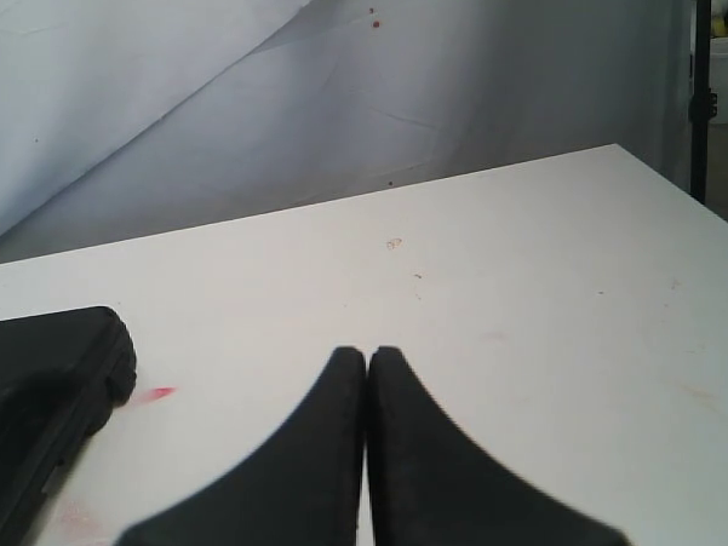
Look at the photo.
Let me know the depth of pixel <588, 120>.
0.933 metres
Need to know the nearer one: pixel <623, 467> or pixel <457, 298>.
pixel <623, 467>
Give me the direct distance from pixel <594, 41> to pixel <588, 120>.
0.117 metres
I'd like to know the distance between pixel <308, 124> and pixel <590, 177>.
0.444 metres
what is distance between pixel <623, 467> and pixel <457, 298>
0.191 metres
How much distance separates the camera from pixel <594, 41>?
0.876 metres
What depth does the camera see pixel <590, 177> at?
0.635 metres
